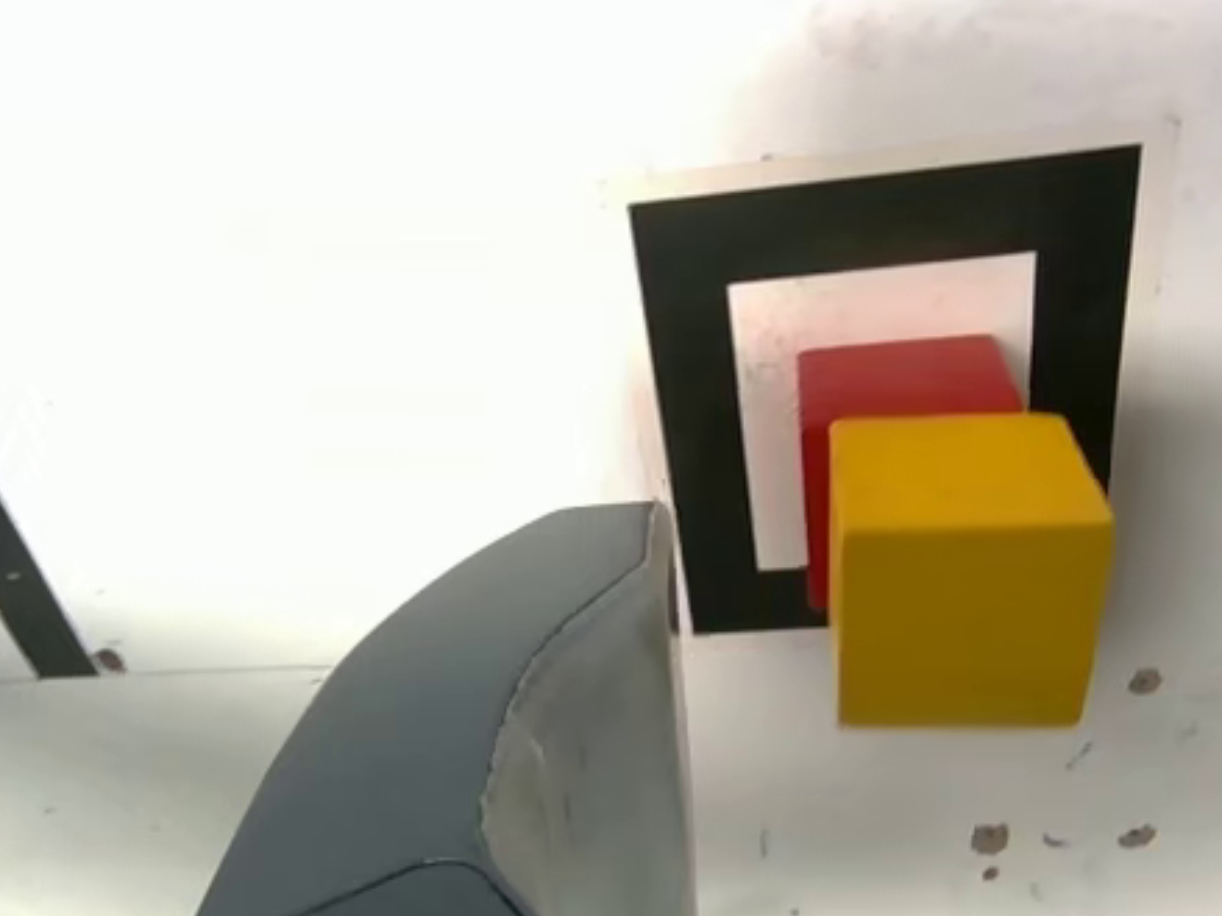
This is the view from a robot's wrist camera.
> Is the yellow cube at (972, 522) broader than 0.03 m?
yes
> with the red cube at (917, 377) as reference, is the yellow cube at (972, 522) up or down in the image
down
